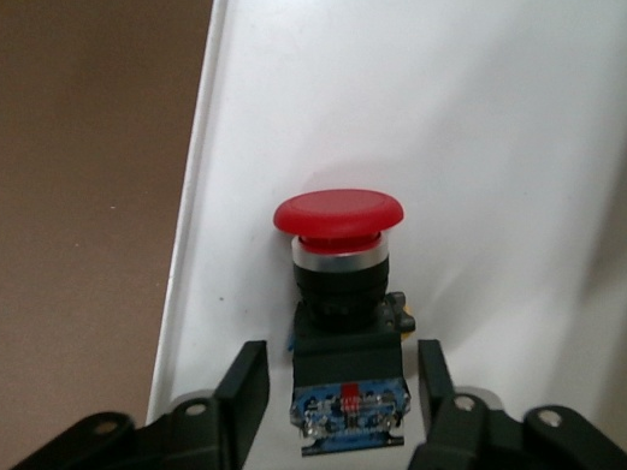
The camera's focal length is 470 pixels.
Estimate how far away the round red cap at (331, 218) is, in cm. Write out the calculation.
Real size: about 3.9 cm
Edges: (273, 218), (402, 218)
Size in the image = 402 - 273 = 129 px
Depth = focal length * real size / size in the image = 470 * 3.9 / 129 = 14.2 cm
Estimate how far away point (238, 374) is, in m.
0.134
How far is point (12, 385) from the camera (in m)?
0.319
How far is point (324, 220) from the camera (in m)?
0.135
